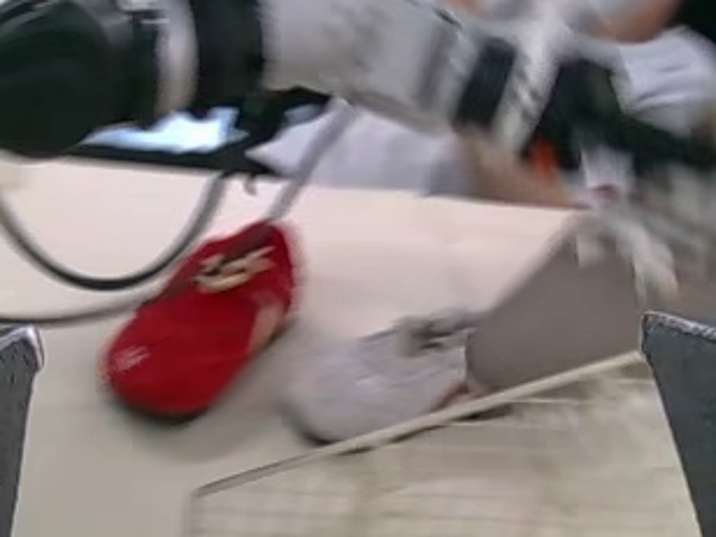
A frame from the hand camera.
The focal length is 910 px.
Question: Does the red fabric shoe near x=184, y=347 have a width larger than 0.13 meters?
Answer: no

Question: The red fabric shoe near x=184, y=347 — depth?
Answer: Maybe 50.5 centimeters.

